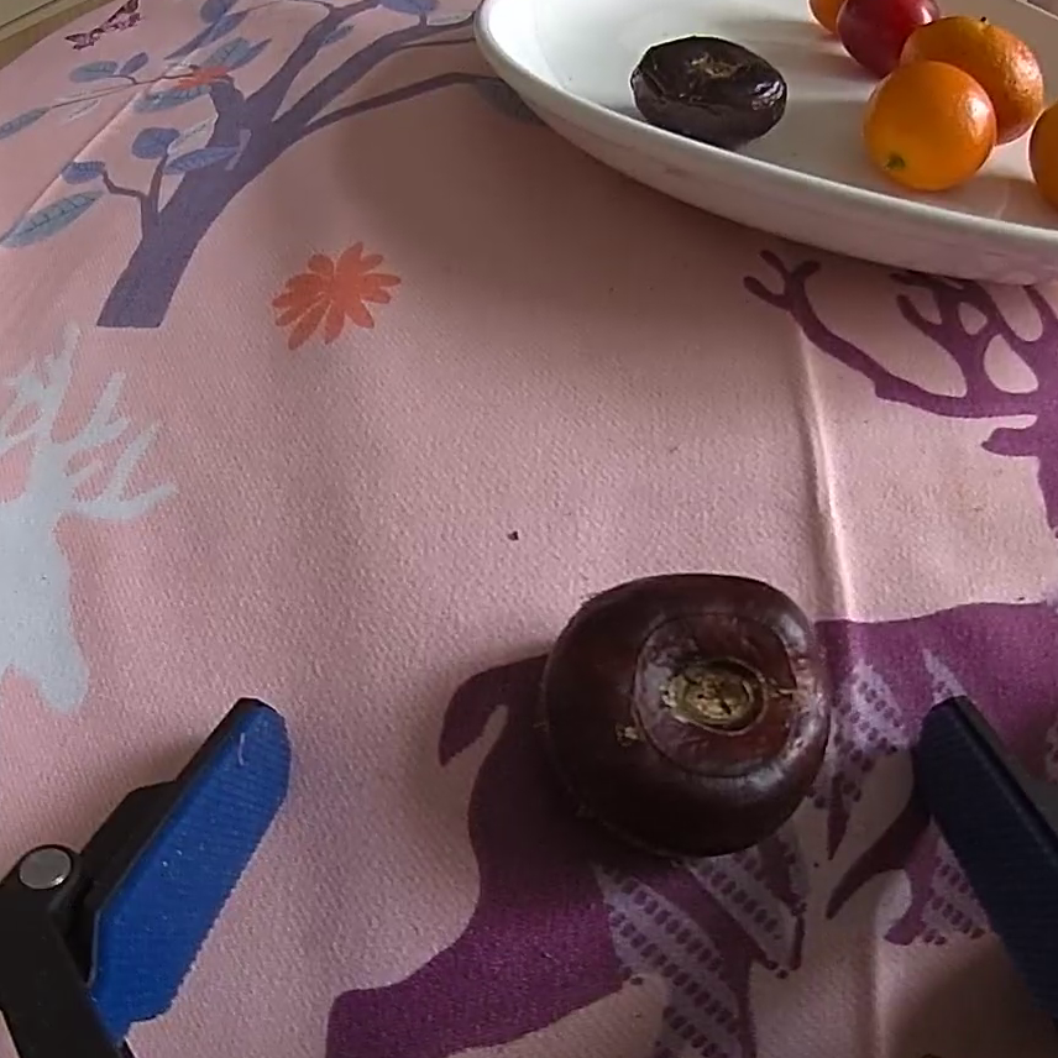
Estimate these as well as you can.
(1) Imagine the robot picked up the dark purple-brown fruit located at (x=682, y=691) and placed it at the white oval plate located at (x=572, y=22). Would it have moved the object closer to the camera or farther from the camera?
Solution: farther
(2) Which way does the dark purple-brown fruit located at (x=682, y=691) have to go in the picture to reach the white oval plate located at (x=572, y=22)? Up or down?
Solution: up
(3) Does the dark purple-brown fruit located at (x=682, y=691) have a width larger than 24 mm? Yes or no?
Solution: yes
